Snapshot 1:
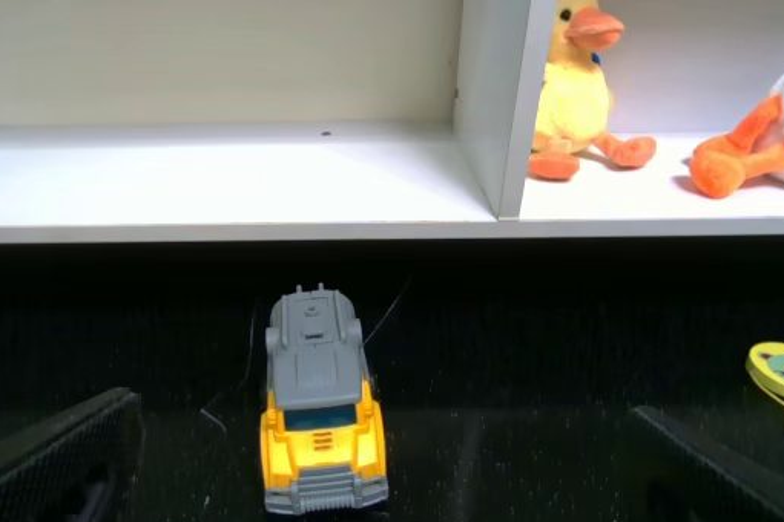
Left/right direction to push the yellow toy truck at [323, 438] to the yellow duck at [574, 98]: right.
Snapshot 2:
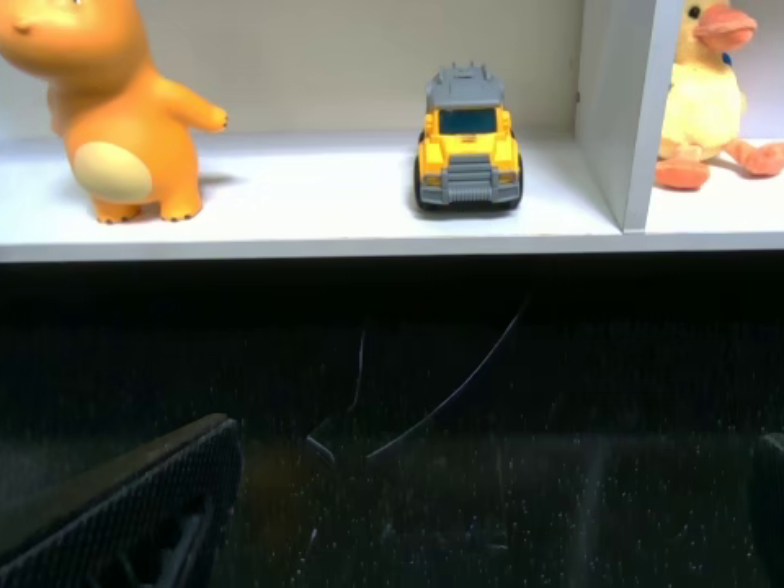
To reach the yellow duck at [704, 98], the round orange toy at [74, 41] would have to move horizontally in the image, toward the right.
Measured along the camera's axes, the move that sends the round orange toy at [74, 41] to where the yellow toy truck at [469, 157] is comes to 18.7 cm to the right, 4.5 cm down and 3.9 cm forward.
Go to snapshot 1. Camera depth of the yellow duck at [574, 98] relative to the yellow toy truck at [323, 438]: farther.
